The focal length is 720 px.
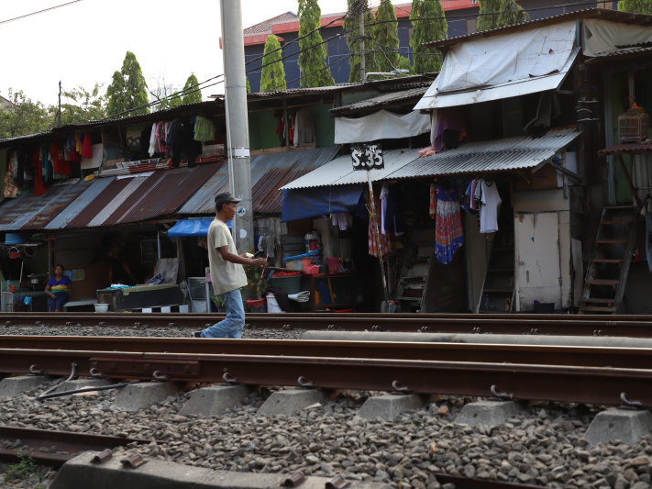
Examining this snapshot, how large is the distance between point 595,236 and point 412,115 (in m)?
5.19

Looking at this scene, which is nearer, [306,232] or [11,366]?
[11,366]

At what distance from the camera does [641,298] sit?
47.7 feet

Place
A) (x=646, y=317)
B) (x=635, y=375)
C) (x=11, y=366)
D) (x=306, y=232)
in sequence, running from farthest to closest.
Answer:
(x=306, y=232) > (x=646, y=317) > (x=11, y=366) > (x=635, y=375)

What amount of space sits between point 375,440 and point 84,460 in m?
1.89

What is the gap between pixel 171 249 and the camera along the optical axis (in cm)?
2193

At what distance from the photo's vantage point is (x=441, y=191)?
49.4ft

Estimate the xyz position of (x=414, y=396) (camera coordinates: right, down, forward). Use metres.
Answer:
(0.65, 1.11, 5.29)

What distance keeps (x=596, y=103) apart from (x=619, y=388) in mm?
11361

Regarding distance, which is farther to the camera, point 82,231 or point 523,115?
point 82,231

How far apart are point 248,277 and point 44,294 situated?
354 inches

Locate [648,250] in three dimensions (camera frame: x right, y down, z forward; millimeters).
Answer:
(6095, 121, 13592)

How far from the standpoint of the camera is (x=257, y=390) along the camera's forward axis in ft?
19.8

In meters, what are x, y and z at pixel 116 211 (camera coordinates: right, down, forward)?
(-6.10, -0.96, 21.15)

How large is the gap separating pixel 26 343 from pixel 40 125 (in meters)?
38.0

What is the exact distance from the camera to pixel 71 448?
5348 millimetres

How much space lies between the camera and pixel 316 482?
13.2ft

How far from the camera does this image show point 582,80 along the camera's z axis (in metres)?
14.7

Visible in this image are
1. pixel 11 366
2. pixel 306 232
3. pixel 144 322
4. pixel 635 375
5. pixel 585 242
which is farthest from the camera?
pixel 306 232

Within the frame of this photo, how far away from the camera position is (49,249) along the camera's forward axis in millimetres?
22942

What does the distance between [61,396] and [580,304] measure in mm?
10516

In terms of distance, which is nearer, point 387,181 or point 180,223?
point 387,181

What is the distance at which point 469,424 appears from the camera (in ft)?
15.6
